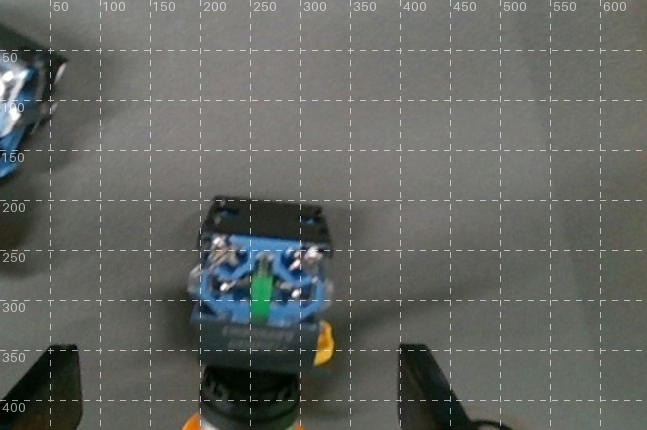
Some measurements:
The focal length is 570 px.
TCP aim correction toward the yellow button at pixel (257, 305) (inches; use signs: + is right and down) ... +0.3, -1.0
